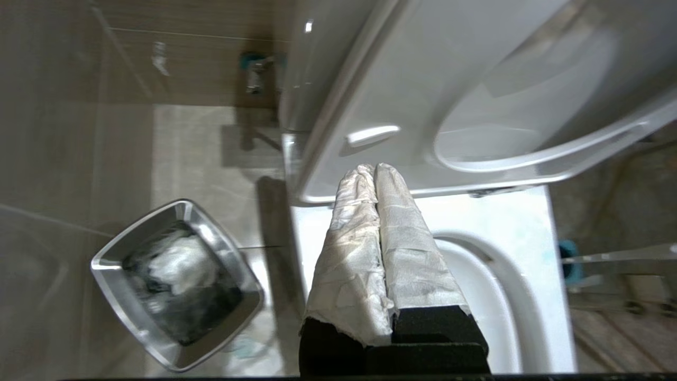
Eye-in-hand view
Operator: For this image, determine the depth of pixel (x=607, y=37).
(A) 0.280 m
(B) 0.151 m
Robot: A
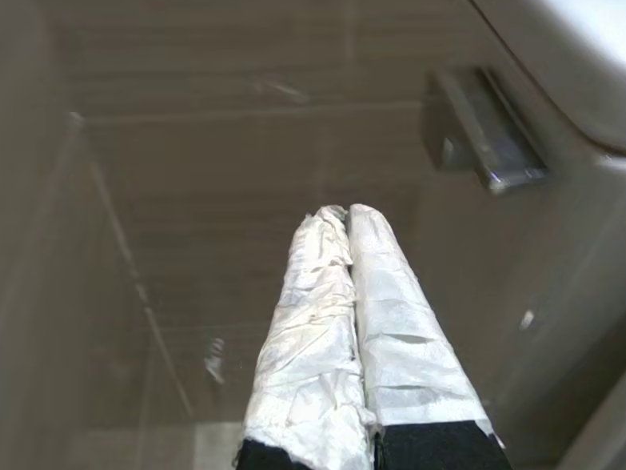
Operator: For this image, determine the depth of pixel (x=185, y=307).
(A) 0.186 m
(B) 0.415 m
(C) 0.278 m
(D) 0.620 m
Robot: D
